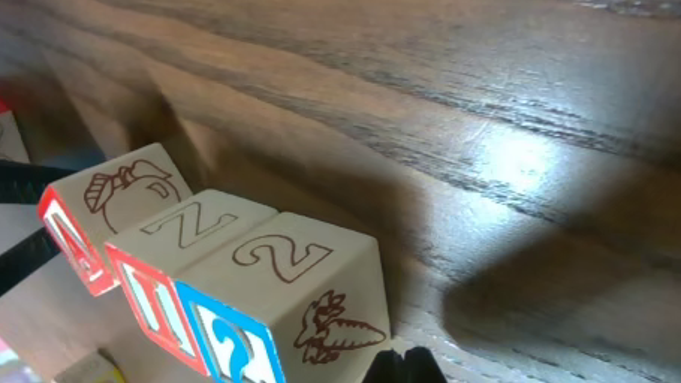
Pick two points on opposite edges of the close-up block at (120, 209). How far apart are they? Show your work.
Actual size ≈ 3.7 cm
Opposite edges: (62, 249), (177, 171)
Size in pixels = √((177 − 62)² + (249 − 171)²) = 139 px
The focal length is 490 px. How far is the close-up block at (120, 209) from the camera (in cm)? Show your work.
Depth = focal length × actual size ÷ size in pixels = 490 × 3.7 ÷ 139 = 13.0 cm
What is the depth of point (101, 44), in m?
0.13
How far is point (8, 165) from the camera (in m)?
0.16
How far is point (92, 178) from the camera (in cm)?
12.1
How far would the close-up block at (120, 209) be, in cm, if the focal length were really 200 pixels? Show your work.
Depth = focal length × actual size ÷ size in pixels = 200 × 3.7 ÷ 139 = 5.3 cm
